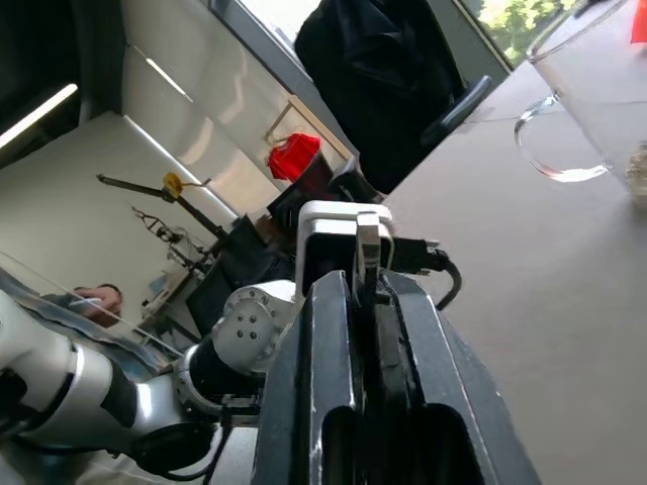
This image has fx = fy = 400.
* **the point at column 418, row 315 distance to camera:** 3in.
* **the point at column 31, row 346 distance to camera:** 10in.
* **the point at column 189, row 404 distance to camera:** 12in.
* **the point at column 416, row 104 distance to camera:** 36in.
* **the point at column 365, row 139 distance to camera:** 40in.
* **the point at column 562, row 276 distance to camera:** 10in.
